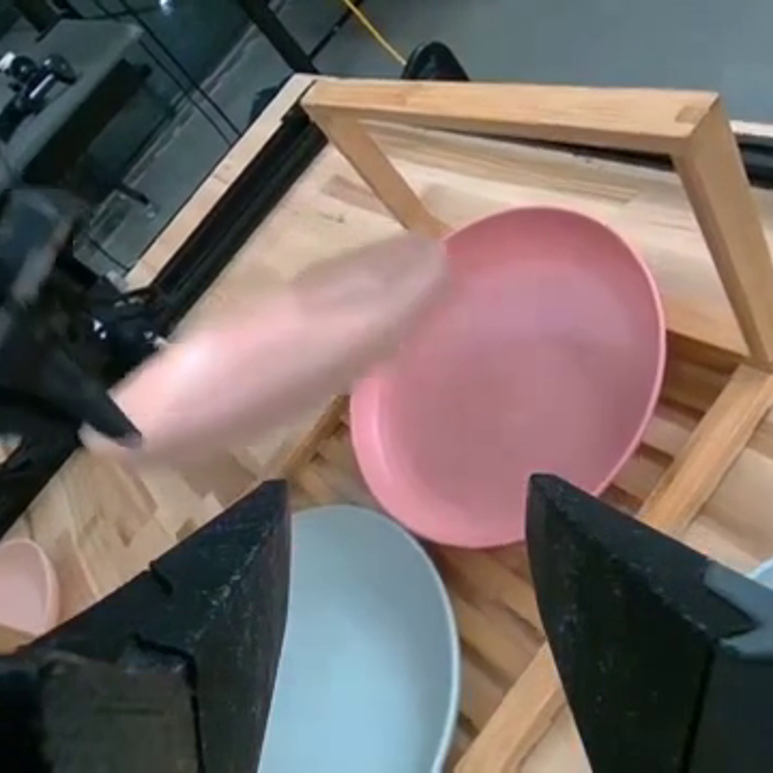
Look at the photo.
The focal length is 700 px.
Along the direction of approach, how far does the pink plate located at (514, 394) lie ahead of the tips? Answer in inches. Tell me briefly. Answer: Close to 10.4 inches.
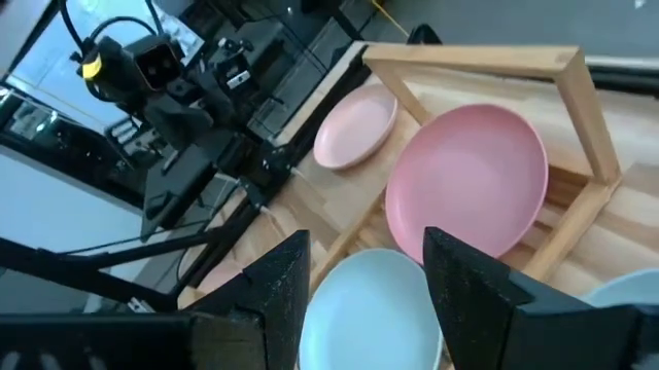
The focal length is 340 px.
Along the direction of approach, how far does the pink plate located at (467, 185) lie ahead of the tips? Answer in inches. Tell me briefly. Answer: Close to 10.3 inches.
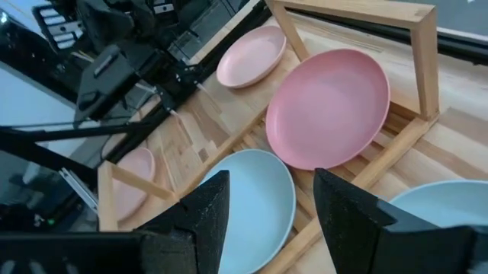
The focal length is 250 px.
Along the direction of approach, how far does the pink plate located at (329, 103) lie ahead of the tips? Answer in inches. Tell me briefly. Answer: Close to 11.1 inches.
